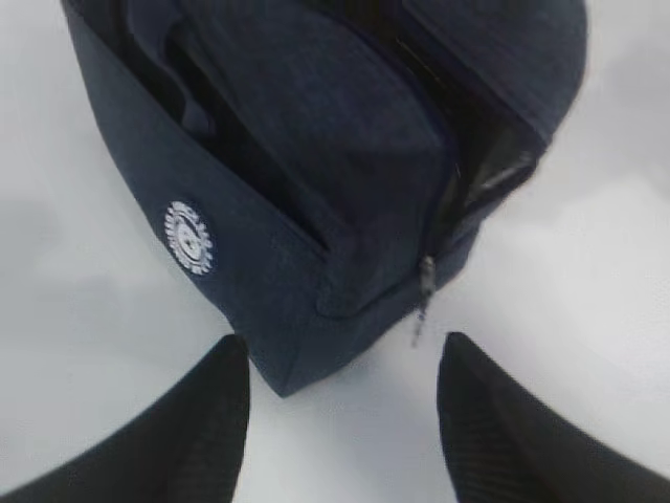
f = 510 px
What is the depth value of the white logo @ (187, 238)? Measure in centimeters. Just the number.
23.2
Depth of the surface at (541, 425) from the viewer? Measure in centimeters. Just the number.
8.0
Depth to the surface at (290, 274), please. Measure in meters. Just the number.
0.180
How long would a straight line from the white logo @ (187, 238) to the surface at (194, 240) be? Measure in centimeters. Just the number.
0.6
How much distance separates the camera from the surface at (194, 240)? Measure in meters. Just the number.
0.228
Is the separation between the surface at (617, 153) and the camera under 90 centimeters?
yes
